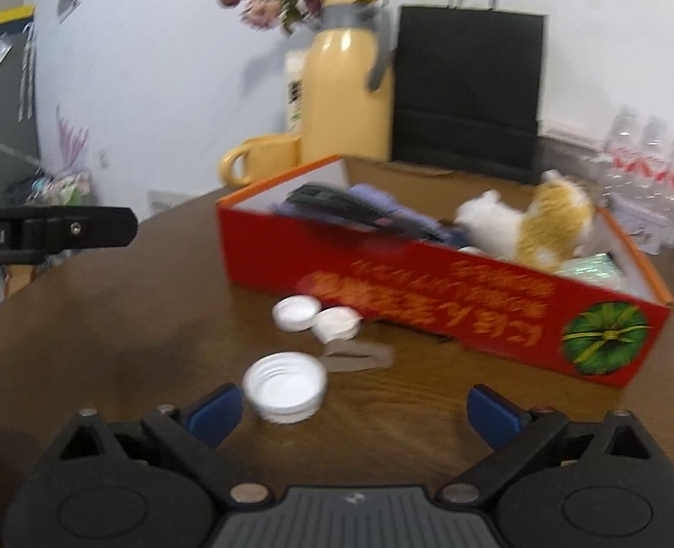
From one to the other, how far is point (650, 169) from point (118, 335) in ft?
2.469

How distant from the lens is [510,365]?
8.27 inches

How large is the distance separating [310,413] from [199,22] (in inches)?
43.02

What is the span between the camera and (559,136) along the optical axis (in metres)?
0.411

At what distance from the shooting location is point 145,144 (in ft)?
3.679

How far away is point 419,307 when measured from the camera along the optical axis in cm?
22.6

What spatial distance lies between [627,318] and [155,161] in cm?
134.0

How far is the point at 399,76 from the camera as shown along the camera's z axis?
21.40 inches

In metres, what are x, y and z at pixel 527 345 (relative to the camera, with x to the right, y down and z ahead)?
(0.120, 0.044, 0.202)

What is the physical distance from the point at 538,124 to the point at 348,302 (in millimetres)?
424

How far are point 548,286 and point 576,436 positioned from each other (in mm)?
129

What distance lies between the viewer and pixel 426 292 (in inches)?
8.55

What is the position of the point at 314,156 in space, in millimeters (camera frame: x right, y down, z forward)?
(-34, -175, 514)

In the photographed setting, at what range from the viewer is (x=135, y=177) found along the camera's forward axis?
122.9cm

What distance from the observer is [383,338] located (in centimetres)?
23.6

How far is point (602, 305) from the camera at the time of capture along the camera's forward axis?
0.547 feet

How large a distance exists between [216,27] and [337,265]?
3.074ft

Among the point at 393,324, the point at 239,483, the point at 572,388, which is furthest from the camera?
the point at 393,324

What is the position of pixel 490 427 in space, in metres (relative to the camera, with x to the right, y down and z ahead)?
(0.052, 0.052, 0.107)

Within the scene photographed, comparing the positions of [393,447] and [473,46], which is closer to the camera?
[393,447]

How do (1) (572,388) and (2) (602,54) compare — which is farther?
(2) (602,54)

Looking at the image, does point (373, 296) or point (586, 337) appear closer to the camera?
point (586, 337)

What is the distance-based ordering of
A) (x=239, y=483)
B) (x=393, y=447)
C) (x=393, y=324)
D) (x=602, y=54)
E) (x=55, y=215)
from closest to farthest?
(x=239, y=483)
(x=55, y=215)
(x=393, y=447)
(x=393, y=324)
(x=602, y=54)
